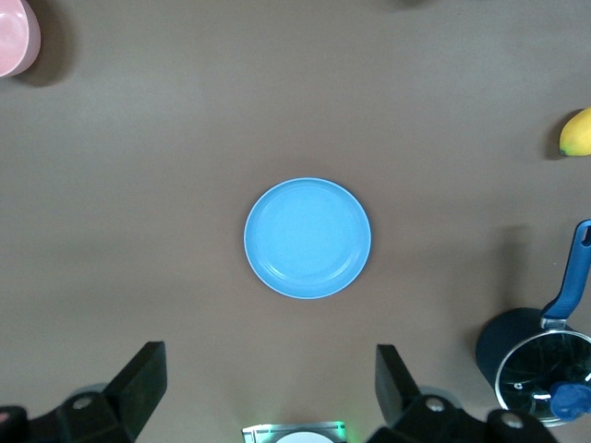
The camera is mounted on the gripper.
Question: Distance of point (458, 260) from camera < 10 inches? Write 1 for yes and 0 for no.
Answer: 0

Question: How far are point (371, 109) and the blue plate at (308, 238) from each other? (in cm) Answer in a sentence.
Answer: The vector from point (371, 109) to the blue plate at (308, 238) has a length of 21.9 centimeters.

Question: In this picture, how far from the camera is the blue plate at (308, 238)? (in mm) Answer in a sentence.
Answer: The camera sees the blue plate at (308, 238) at a depth of 571 millimeters.

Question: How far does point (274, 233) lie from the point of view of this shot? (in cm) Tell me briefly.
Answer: Point (274, 233) is at a depth of 56.9 centimeters.

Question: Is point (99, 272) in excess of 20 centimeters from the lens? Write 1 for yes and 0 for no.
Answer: 1

